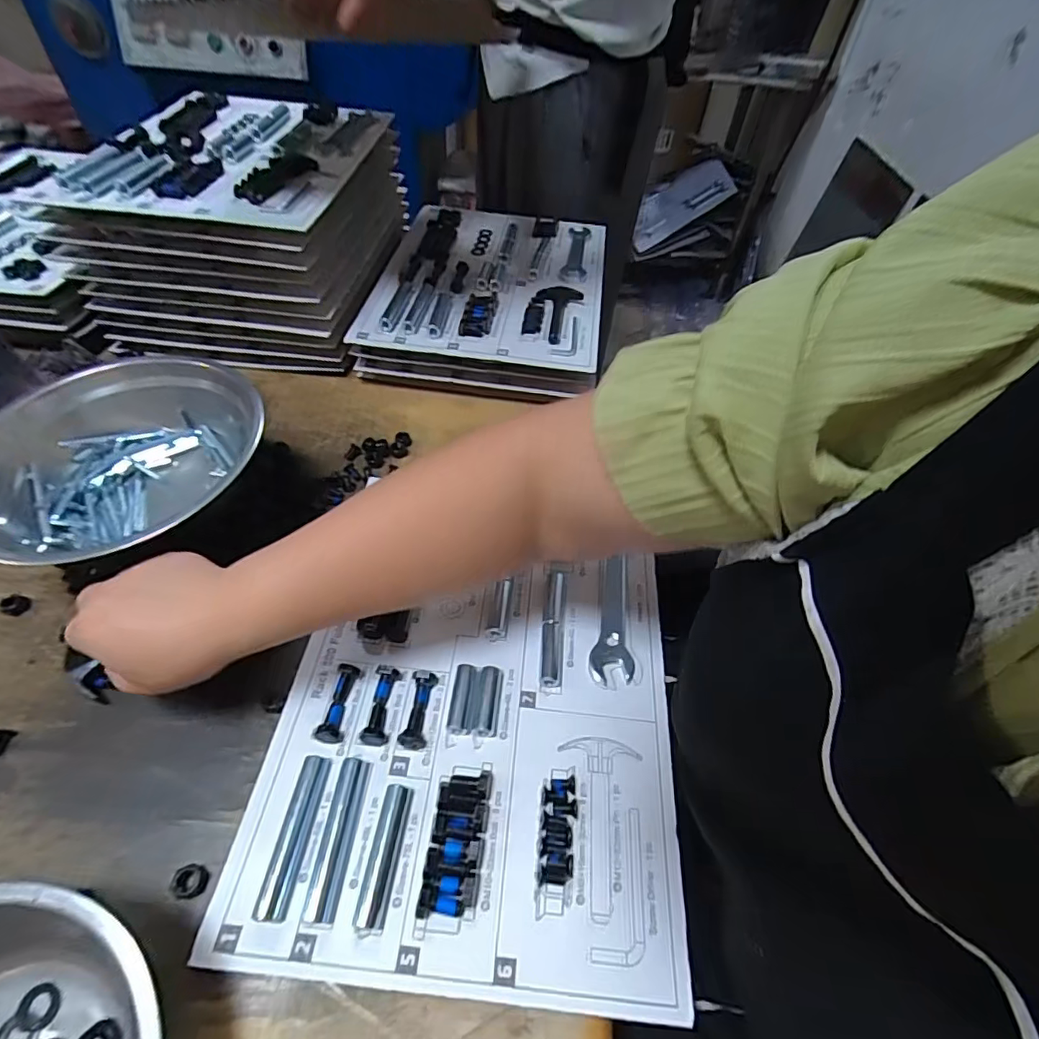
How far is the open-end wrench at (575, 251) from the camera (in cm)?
72.8
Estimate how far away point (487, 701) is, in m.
0.381
